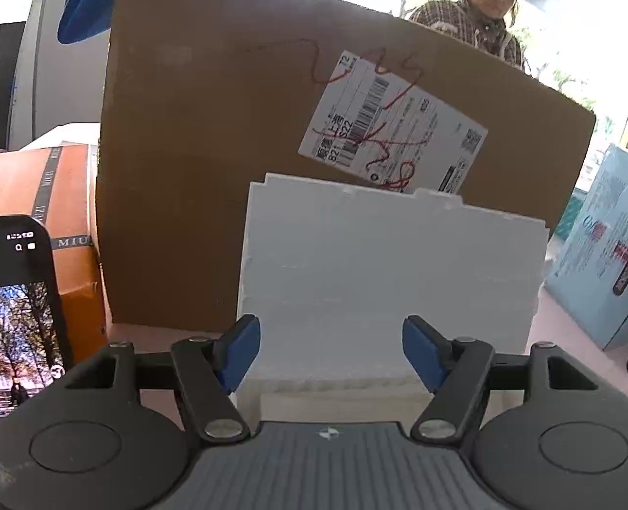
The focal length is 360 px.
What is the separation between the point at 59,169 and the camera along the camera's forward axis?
297 mm

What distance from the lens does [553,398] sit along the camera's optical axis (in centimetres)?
6.1

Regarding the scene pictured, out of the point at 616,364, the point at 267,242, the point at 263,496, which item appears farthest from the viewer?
the point at 616,364

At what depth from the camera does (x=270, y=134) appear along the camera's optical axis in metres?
0.226

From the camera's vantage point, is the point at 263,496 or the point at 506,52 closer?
the point at 263,496

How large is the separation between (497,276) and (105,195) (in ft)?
0.888

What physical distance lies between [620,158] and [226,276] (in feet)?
1.859

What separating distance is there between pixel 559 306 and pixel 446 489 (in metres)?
0.611

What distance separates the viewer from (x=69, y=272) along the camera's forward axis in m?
0.188

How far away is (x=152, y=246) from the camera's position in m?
0.258

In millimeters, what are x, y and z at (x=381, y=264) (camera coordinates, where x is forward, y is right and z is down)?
(190, 35, 5)

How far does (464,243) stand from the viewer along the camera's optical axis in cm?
20.2

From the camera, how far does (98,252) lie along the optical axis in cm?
25.0

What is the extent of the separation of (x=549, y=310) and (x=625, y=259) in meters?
0.153

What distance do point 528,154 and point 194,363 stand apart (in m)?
0.298

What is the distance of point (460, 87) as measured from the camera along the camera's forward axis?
0.741 ft

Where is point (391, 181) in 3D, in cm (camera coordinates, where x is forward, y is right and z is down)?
(25.7, 5.6, -5.3)

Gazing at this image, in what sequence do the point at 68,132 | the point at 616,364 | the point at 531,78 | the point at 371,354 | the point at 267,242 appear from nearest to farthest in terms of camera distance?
the point at 267,242
the point at 371,354
the point at 531,78
the point at 616,364
the point at 68,132

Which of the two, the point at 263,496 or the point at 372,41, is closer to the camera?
the point at 263,496

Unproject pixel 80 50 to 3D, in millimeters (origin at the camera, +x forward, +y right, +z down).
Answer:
(1109, -986, -829)

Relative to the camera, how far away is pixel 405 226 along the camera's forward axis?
189 mm

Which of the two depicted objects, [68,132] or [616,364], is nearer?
[616,364]

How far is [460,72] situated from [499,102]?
44 millimetres
